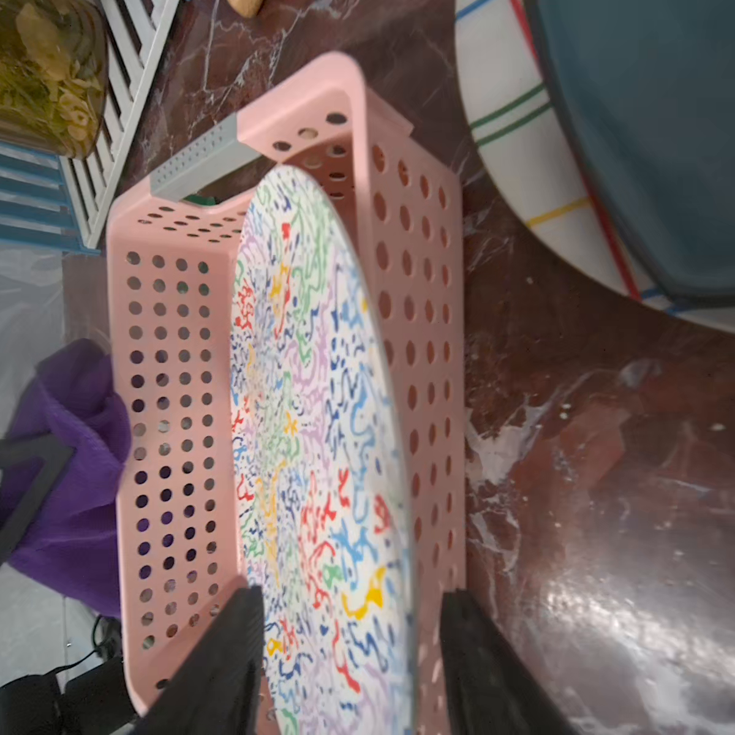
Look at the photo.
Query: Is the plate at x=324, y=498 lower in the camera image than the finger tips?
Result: No.
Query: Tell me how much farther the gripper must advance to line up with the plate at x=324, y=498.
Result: 2.0 in.
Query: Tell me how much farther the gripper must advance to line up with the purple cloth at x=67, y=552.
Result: 4.9 in.
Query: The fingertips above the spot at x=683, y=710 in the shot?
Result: Yes.
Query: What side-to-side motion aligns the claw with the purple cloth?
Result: Left: 7.2 in.
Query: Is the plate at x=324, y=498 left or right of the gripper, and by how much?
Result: Left: 0.4 in.
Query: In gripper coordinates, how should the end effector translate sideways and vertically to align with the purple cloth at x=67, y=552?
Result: Left: 7.2 in, down: 5.0 in.
